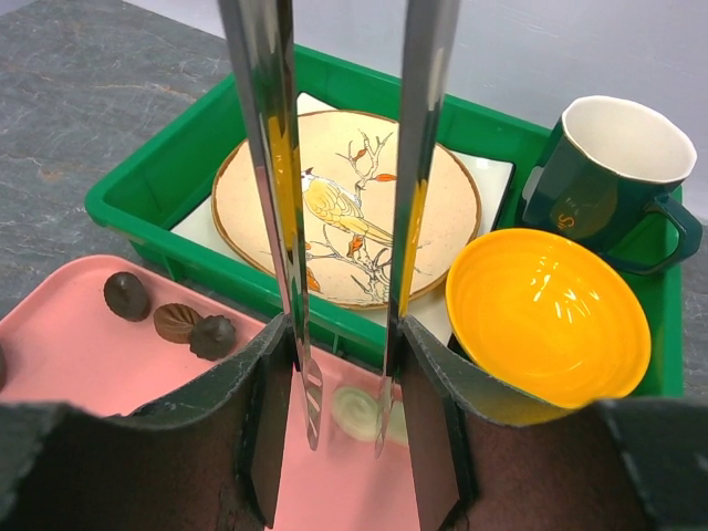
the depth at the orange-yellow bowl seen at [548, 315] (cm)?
28.8
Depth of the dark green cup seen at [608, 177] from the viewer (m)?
0.254
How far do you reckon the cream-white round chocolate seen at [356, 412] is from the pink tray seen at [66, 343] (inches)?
7.6
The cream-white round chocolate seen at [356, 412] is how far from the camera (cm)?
25.6
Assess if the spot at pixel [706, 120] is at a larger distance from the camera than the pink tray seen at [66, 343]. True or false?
True.
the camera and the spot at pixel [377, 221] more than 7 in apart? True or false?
True.
